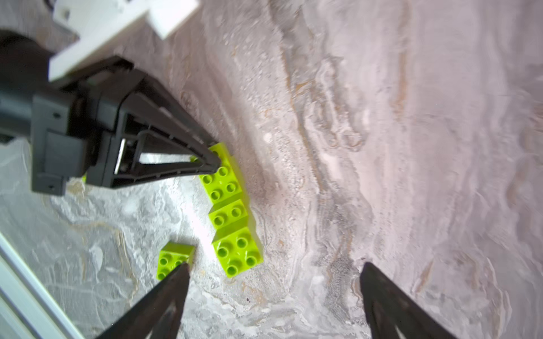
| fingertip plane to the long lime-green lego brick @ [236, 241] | 4.3 centimetres |
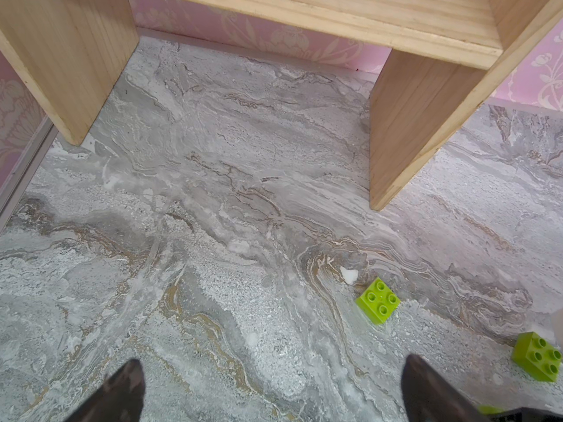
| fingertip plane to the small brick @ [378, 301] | 16.9 centimetres |
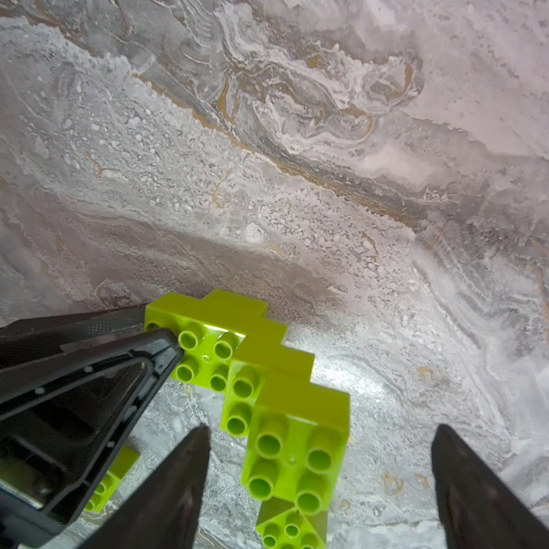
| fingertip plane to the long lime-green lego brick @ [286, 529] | 3.4 centimetres |
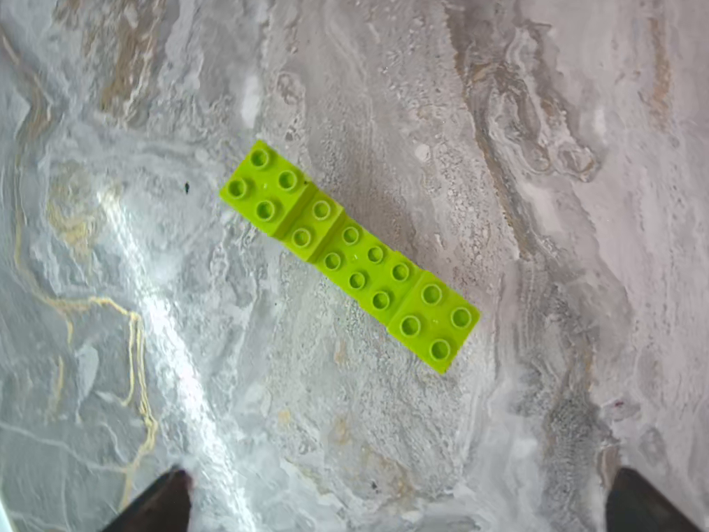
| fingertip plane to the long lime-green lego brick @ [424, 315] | 11.2 centimetres |
